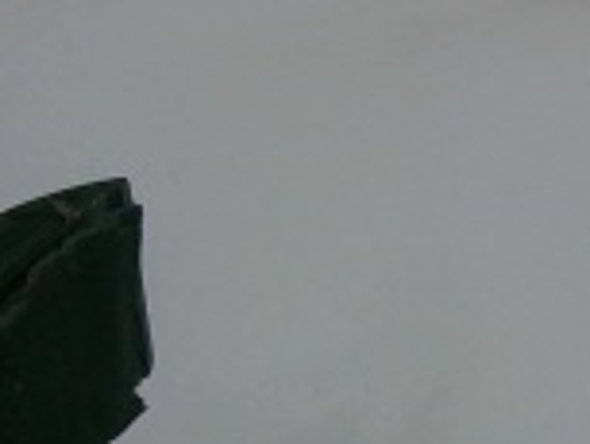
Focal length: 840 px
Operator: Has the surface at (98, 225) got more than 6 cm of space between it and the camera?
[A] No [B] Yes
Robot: [B] Yes
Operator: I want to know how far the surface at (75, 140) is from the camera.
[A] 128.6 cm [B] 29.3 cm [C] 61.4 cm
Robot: [B] 29.3 cm
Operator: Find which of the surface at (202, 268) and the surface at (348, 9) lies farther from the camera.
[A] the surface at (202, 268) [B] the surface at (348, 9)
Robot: [B] the surface at (348, 9)
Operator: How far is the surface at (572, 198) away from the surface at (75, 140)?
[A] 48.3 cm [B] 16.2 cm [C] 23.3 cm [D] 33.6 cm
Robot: [B] 16.2 cm
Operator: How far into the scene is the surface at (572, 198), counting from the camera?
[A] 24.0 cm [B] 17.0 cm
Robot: [A] 24.0 cm
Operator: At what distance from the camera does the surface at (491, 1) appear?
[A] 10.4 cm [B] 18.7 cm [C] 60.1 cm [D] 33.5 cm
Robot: [D] 33.5 cm
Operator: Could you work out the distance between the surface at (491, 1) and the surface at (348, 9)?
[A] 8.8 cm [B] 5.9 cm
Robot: [B] 5.9 cm
